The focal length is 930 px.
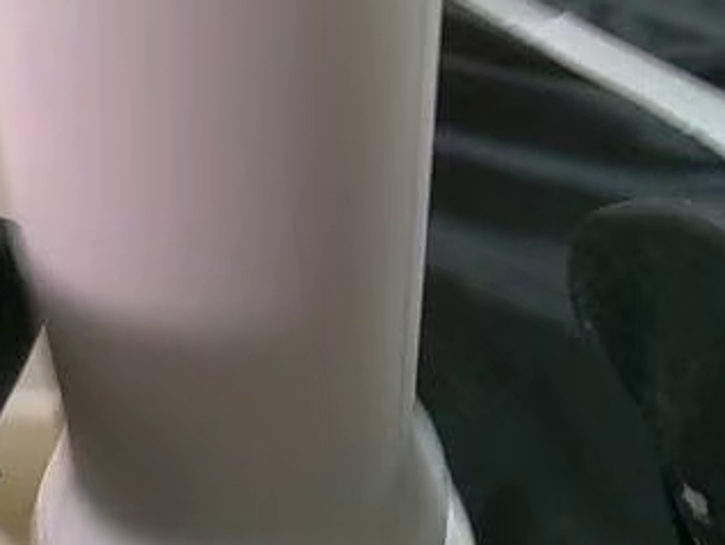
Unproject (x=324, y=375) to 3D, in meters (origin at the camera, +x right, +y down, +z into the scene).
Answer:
(-0.004, 0.009, 0.084)

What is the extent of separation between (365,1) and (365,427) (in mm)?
43

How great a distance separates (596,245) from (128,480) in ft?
0.17

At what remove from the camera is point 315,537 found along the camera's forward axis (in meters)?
0.09

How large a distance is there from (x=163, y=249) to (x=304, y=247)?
0.01 metres

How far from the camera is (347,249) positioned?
3.11 inches

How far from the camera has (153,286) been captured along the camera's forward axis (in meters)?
0.07

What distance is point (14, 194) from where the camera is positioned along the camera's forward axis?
80mm

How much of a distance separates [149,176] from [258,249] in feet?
0.04

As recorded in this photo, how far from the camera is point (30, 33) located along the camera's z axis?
0.07 m

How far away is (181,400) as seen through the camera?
81mm

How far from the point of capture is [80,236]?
0.245 ft

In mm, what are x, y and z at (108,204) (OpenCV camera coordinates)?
(-20, -5, 72)

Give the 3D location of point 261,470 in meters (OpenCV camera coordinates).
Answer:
(-0.009, 0.018, 0.086)

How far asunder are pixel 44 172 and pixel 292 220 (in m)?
0.02

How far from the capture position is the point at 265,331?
7.9cm

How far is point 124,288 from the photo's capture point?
0.249ft
